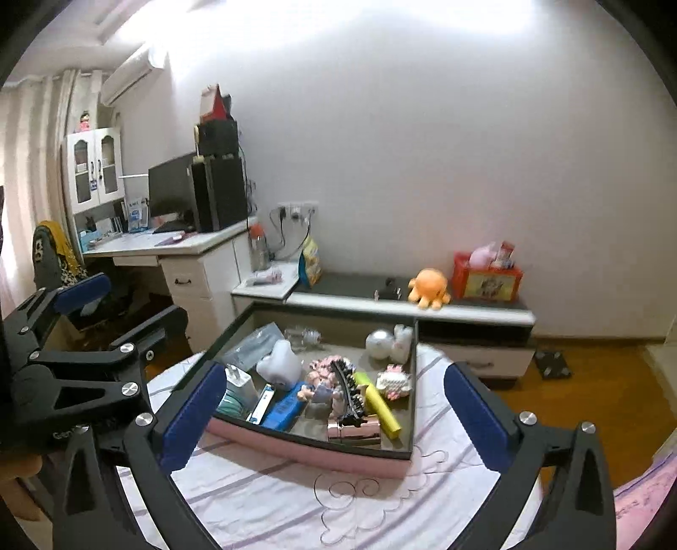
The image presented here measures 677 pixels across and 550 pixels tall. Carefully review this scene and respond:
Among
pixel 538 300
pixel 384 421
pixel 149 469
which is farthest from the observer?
pixel 538 300

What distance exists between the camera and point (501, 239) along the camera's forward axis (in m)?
1.137

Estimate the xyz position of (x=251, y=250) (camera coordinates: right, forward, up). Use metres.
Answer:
(-0.446, 1.379, 0.218)

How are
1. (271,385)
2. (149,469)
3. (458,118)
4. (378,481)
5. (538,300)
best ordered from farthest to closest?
(538,300) → (458,118) → (271,385) → (378,481) → (149,469)

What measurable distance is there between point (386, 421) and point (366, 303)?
0.879m

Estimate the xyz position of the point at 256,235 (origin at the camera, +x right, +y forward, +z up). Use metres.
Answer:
(-0.413, 1.342, 0.295)

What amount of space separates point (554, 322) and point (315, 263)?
156.0 cm

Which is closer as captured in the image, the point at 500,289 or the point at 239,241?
the point at 500,289

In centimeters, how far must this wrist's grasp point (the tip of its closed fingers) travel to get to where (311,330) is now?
29.7

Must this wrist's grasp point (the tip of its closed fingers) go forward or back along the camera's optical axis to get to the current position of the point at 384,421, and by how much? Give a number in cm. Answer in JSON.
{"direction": "forward", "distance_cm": 12.8}

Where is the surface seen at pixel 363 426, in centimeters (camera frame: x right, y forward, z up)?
(3.0, 23.2, -13.6)

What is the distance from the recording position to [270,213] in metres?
1.404

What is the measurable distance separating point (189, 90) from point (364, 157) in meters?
1.295

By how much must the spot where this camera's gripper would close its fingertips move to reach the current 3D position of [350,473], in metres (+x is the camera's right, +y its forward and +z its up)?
(0.017, 0.094, -0.155)

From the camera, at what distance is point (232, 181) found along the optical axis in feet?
3.938

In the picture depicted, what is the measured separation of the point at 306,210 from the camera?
1350 mm

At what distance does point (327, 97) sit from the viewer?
1.046 metres

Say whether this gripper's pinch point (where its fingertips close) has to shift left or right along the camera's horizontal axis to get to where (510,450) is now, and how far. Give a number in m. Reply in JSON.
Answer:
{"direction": "right", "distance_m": 0.058}

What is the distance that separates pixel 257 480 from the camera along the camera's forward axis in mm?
213

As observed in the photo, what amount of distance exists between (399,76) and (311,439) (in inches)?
55.20

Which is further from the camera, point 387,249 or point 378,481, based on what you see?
point 387,249

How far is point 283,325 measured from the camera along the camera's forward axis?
444 mm

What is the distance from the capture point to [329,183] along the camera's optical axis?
1253mm

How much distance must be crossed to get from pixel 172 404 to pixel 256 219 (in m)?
1.450

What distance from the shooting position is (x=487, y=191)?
105.9cm

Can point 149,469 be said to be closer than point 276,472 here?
Yes

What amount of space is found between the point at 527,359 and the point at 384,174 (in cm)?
113.9
